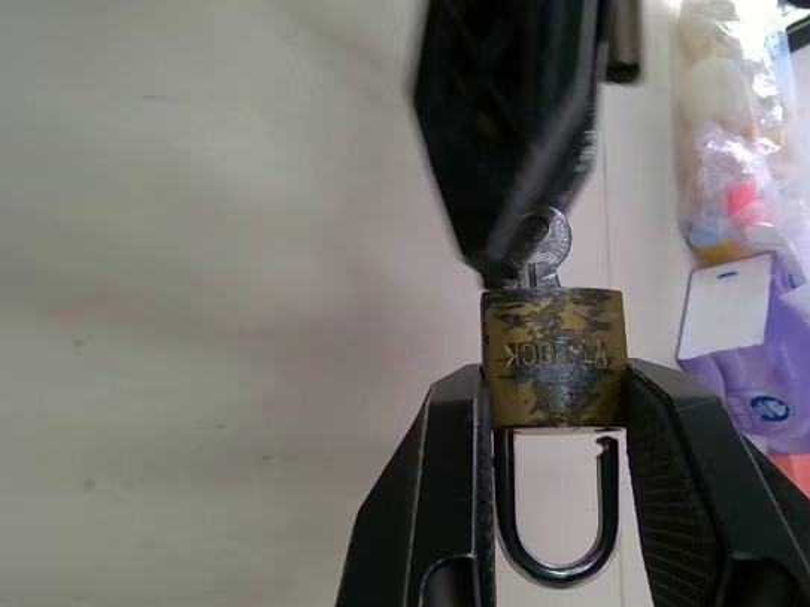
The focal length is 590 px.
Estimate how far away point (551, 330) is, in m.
0.10
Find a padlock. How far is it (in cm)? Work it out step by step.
Pixel: (555, 342)
Edges: (484, 359), (626, 356)
Span in the image = √((626 - 484)² + (359 - 356)²) = 142 px
True span ≈ 2.3 cm
Depth = focal length × true span / span in the image = 590 × 2.3 / 142 = 9.6 cm
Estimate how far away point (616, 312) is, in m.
0.10
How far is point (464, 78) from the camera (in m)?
0.09
